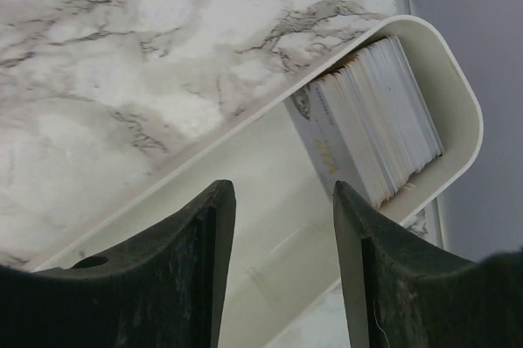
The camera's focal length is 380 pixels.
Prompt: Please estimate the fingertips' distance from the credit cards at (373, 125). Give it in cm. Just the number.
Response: 10.3

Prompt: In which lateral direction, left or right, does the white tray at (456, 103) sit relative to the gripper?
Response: right

